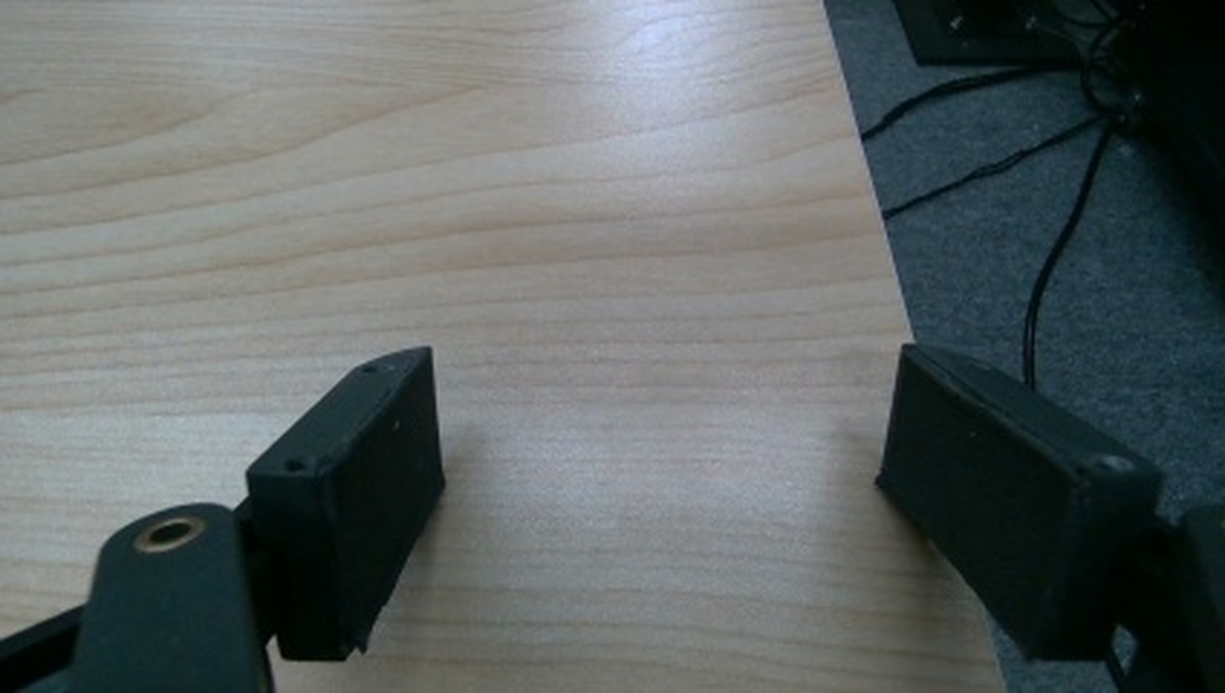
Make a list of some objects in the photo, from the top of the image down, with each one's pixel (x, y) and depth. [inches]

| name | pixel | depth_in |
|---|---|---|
| black cable | [1093, 62] | 47.3 |
| black cable | [989, 79] | 46.6 |
| black cable | [1032, 313] | 36.4 |

